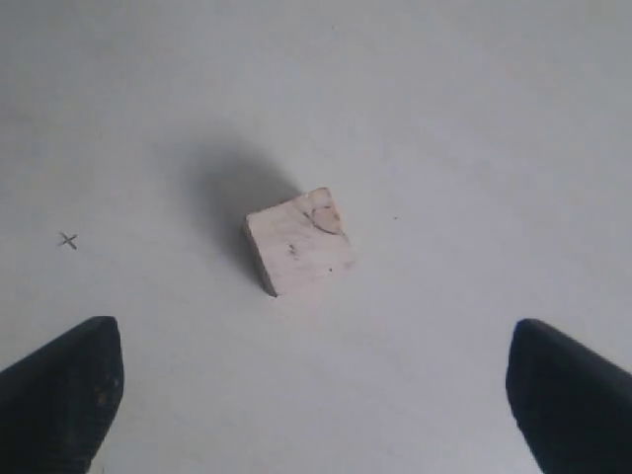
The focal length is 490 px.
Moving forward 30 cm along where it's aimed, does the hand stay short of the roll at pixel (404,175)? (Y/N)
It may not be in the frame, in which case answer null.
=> null
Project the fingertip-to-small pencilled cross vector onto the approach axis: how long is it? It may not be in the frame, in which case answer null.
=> 11.3 cm
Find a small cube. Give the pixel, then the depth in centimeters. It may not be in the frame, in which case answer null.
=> (298,242), 21.4 cm
